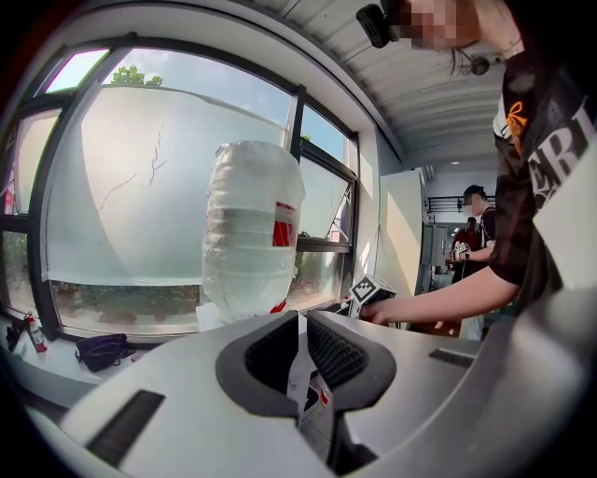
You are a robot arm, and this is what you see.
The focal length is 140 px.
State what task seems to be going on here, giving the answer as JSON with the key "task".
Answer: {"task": "unclear; a person is reaching toward a small device with a black-and-white marker while a gripper is held in front of the camera"}
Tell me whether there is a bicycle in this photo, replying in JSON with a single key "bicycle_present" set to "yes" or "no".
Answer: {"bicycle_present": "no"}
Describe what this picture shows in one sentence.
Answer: A fisheye view past a gripper with black fingers shows a large clear water jug in front of tall windows, with a person in dark clothing reaching in from the right and other people in the background.
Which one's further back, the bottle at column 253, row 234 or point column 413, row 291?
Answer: point column 413, row 291
